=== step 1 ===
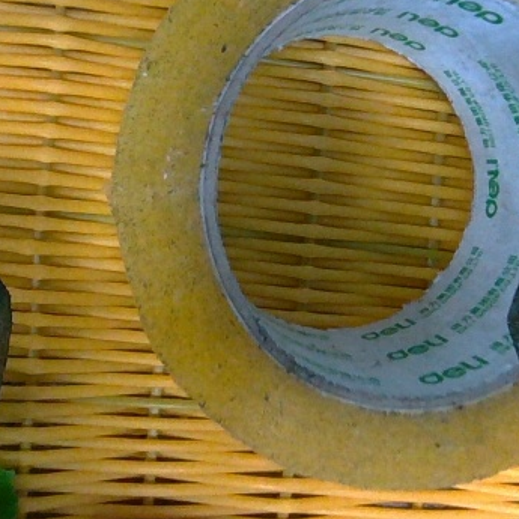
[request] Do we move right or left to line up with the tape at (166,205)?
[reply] left
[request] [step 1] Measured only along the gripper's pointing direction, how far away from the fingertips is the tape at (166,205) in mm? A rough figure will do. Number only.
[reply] 8
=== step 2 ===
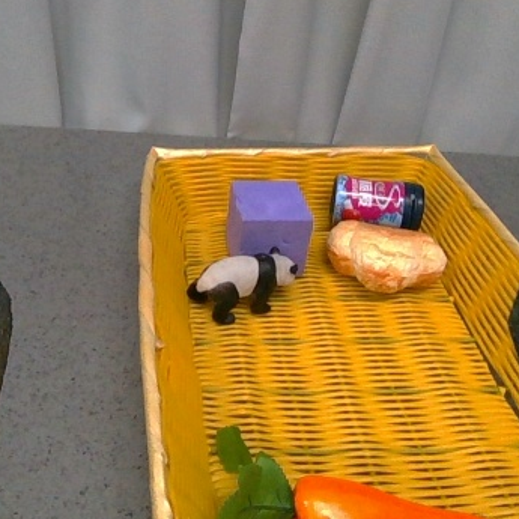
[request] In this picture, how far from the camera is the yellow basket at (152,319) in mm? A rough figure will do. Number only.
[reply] 378
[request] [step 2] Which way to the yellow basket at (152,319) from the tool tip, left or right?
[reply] left
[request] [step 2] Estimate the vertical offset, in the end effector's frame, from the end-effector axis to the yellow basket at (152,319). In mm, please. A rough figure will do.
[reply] down: 192
